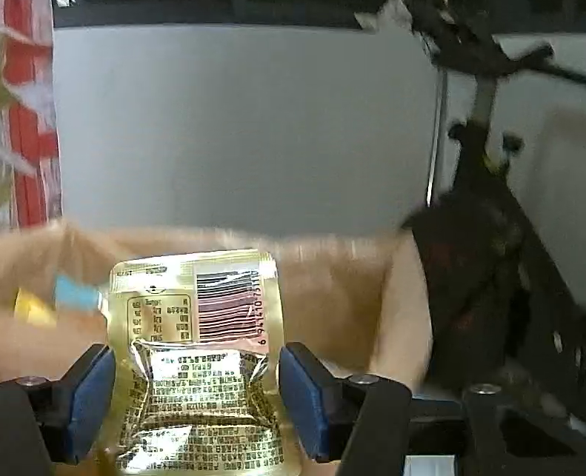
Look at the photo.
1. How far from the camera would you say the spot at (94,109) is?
1130 millimeters
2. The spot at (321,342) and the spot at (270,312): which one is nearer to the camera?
the spot at (270,312)
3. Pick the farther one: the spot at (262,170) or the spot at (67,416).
the spot at (262,170)
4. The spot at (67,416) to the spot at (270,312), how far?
63 millimeters
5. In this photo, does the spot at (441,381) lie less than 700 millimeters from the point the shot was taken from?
no
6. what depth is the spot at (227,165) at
1331 millimeters
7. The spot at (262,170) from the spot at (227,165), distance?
99 millimeters
